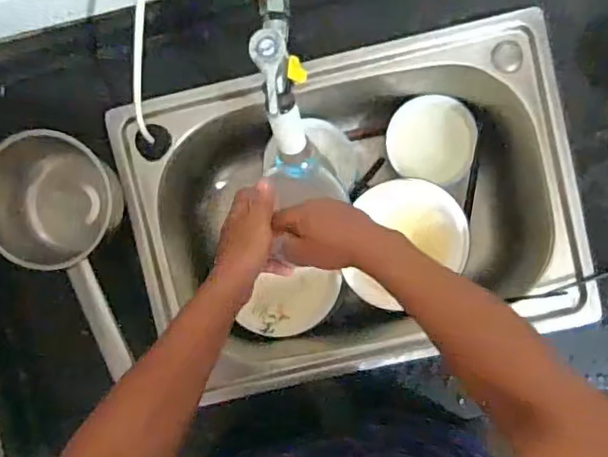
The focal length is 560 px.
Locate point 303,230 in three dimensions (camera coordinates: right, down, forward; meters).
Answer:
(0.001, 0.005, 0.561)

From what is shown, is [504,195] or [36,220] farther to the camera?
[504,195]

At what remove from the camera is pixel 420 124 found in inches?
30.85

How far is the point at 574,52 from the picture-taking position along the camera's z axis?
64.6 centimetres

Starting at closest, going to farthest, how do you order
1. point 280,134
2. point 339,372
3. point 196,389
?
point 196,389, point 280,134, point 339,372

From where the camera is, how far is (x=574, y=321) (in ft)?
2.066

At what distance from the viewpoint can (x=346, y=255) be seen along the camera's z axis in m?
0.536

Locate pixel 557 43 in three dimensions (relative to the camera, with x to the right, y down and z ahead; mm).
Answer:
(284, -203, 646)

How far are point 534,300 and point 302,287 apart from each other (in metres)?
0.318

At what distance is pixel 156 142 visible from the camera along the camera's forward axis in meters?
0.660

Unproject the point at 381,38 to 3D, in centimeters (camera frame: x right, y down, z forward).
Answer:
(9.1, -21.5, 67.1)

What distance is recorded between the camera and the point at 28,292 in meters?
0.680

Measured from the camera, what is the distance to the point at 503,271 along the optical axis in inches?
29.25

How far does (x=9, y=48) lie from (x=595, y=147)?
671 millimetres

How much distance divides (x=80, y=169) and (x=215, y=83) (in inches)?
7.69

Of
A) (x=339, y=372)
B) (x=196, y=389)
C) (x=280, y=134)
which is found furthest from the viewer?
(x=339, y=372)

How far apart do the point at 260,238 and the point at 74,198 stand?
0.278 meters

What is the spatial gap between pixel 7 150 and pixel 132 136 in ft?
0.416

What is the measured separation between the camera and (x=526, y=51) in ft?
2.110

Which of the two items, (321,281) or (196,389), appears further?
(321,281)

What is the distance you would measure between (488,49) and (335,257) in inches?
12.12

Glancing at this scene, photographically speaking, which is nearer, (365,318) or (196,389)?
(196,389)

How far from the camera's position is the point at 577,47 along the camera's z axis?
0.645 metres
